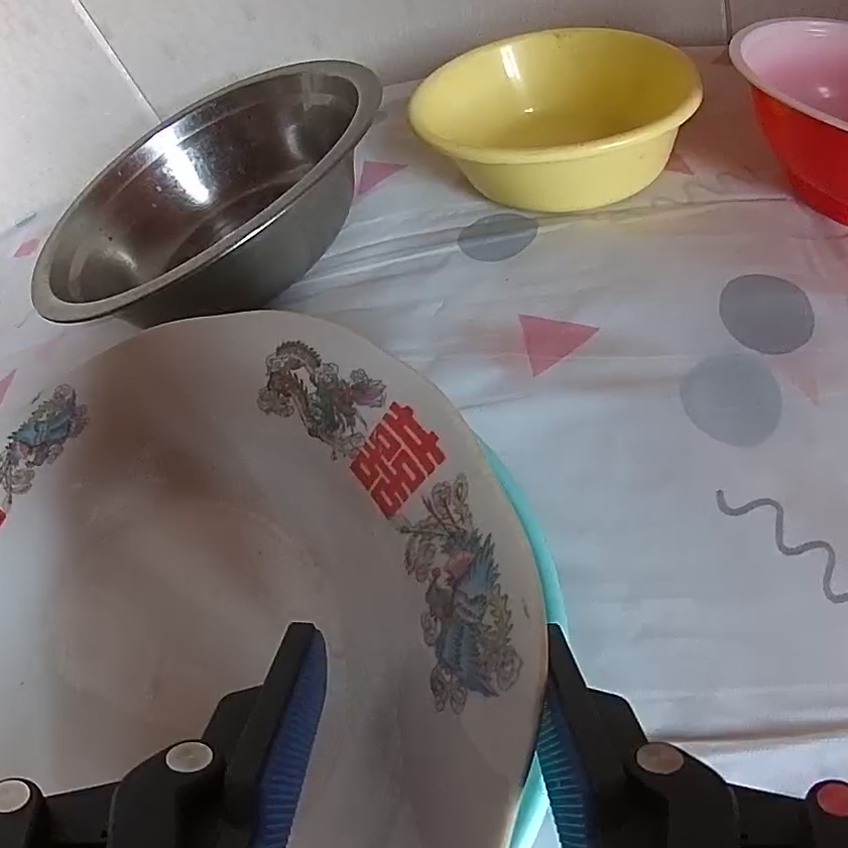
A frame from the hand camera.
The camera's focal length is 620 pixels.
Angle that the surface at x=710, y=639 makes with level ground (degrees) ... 0
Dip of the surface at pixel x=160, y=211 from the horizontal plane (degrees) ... 62
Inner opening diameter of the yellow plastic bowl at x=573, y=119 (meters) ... 0.109
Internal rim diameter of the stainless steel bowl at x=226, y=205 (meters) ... 0.162
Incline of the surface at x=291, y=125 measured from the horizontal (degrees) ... 59
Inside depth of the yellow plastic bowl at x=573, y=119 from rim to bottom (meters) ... 0.037
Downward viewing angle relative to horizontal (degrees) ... 52
